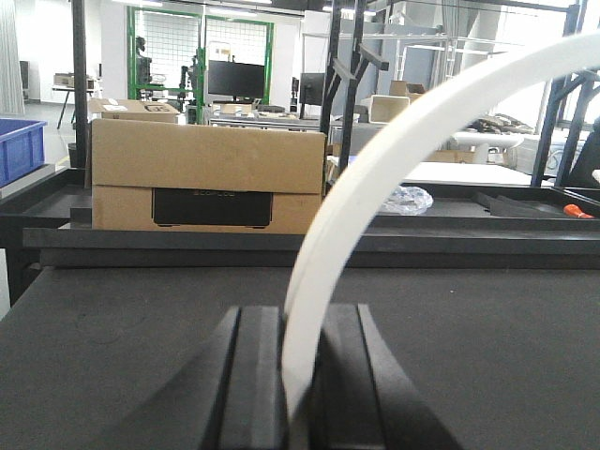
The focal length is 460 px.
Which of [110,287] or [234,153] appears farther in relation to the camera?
[234,153]

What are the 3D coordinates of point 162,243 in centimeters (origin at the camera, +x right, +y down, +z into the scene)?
(-24.9, 7.5, 90.8)

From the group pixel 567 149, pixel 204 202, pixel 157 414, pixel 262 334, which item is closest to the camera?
pixel 157 414

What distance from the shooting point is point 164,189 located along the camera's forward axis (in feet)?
3.003

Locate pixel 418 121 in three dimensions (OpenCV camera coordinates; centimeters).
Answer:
(2.4, -1.5, 8.5)

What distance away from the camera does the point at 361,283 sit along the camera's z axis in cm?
93.6

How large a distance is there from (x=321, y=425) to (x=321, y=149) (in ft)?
2.928

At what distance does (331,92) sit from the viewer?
6.190 ft

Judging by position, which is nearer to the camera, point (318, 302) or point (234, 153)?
point (318, 302)

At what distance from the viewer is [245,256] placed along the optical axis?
95.7cm

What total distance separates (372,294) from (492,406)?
0.314m

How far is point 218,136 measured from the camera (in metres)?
0.913

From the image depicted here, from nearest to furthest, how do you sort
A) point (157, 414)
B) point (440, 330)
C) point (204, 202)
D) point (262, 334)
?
point (157, 414) → point (262, 334) → point (440, 330) → point (204, 202)

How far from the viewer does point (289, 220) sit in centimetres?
97.6

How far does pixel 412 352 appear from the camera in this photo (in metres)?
0.716

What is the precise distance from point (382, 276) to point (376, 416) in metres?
0.933

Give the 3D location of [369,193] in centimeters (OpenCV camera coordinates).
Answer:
(1.5, -0.2, 8.6)

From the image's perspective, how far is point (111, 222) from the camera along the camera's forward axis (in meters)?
0.908

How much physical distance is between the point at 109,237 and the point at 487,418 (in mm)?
697

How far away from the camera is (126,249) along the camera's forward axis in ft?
2.974

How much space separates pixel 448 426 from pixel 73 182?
1519mm

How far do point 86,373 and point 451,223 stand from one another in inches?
40.33
